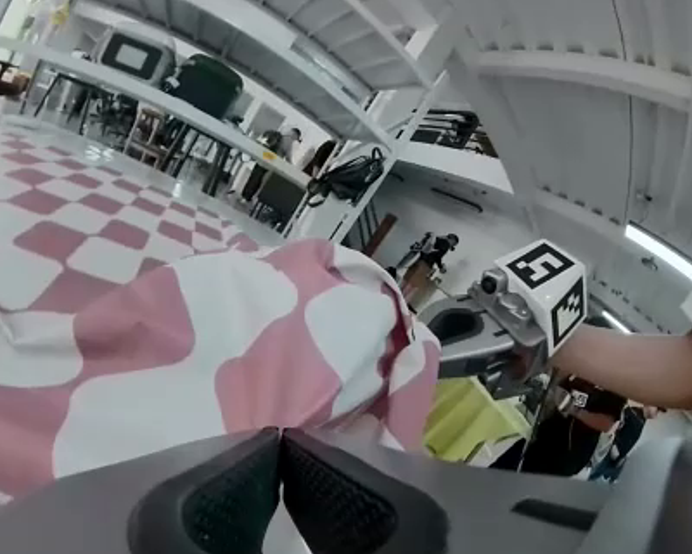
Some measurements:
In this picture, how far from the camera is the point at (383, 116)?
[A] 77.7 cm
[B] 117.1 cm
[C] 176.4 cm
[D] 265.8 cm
[C]

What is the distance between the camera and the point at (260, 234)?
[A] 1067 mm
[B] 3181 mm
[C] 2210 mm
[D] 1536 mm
[D]

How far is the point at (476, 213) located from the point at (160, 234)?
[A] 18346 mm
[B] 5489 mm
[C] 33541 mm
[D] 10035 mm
[B]

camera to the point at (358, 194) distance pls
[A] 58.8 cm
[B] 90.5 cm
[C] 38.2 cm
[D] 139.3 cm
[D]

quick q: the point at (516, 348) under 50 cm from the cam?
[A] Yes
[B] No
[A]

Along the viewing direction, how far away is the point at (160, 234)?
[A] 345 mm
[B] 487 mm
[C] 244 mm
[A]

